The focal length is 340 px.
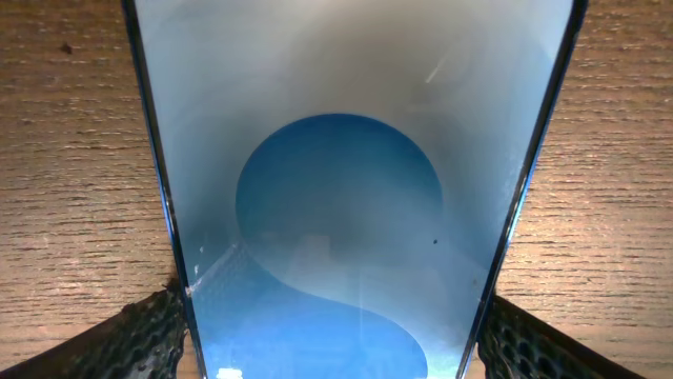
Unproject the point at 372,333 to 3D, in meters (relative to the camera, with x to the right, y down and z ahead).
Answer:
(0.009, 0.037, 0.088)

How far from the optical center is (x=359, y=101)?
0.07 metres

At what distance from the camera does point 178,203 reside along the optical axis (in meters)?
0.07

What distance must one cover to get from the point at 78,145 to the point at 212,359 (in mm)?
64

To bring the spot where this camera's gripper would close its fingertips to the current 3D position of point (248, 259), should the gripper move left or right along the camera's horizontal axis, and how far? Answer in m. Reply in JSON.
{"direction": "left", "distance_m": 0.020}

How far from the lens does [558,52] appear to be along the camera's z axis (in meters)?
0.06

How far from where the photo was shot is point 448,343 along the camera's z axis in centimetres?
9.1

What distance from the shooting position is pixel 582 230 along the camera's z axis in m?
0.09

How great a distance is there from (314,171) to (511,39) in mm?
44

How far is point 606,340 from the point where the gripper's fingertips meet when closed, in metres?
0.08

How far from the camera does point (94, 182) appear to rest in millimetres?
80

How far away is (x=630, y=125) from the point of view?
0.07 m

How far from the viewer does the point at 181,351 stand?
0.309 ft

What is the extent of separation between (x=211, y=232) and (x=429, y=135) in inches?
2.04

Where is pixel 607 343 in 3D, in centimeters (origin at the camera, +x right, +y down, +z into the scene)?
(8.2, 4.6, 10.2)

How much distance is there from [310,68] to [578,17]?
0.167 ft

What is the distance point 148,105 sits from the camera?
68 millimetres

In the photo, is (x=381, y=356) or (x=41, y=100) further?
(x=381, y=356)

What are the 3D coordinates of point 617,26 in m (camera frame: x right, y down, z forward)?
(0.054, -0.031, 0.065)

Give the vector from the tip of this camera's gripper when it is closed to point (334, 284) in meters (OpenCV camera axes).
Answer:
(0.000, -0.011, -0.013)

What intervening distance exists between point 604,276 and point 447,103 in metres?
0.07

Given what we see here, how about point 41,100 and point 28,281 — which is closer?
point 41,100

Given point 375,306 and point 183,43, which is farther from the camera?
point 375,306

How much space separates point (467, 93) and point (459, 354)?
70 mm
